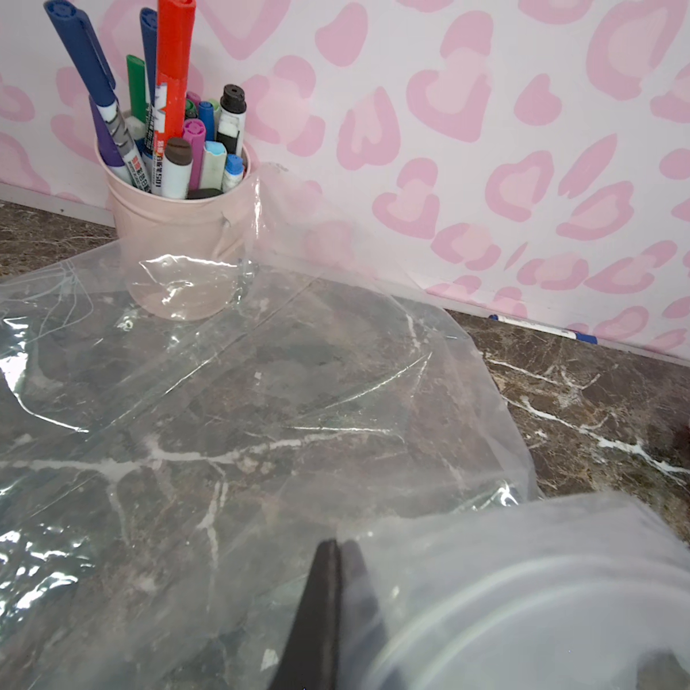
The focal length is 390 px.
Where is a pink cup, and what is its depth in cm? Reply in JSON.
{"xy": [181, 240], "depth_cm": 25.0}
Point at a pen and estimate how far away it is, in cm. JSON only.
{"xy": [89, 61], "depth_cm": 18.0}
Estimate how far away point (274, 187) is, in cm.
35.6
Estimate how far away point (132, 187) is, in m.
0.226
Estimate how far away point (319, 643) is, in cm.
6.5
